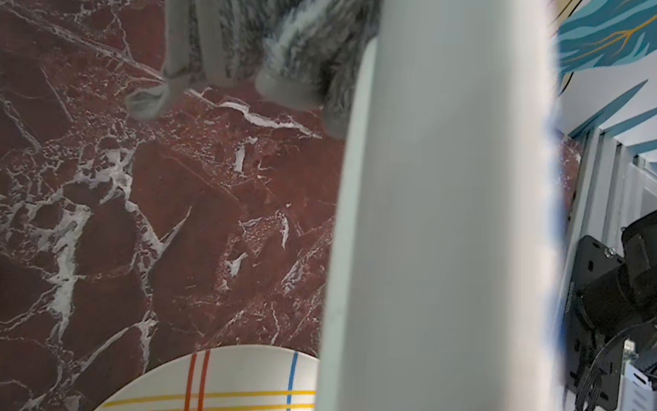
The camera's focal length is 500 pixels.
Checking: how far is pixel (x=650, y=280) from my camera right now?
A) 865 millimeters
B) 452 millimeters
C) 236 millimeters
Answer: B
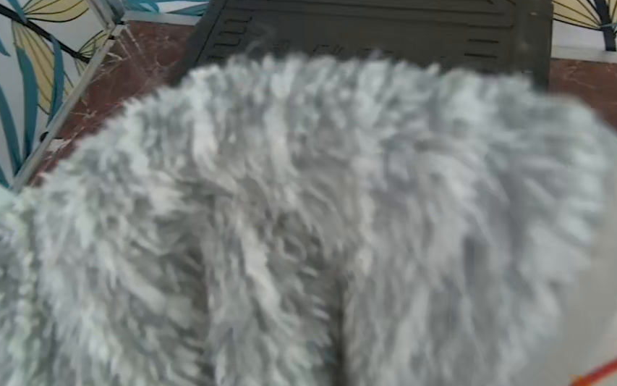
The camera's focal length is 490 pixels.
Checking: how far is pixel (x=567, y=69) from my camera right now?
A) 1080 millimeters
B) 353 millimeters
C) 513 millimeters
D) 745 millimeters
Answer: C
